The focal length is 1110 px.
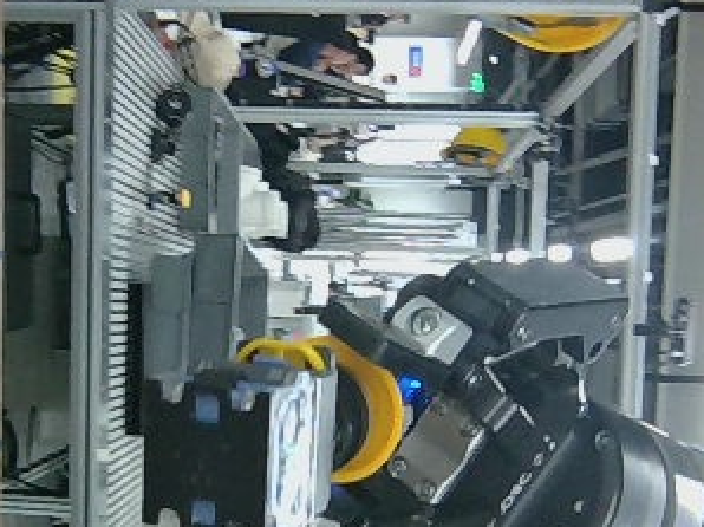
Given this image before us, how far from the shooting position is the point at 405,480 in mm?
379

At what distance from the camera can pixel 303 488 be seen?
328 millimetres

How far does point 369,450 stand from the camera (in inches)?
14.32

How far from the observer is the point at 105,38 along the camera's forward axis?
6.131 ft

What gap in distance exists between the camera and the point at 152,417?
0.314 m

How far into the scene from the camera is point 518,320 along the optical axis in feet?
1.219

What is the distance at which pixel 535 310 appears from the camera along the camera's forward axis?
1.239 ft

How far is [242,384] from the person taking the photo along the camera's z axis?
0.305 metres

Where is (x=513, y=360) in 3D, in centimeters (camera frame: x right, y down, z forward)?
(5.6, 3.4, 38.9)

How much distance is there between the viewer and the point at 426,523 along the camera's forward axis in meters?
0.383
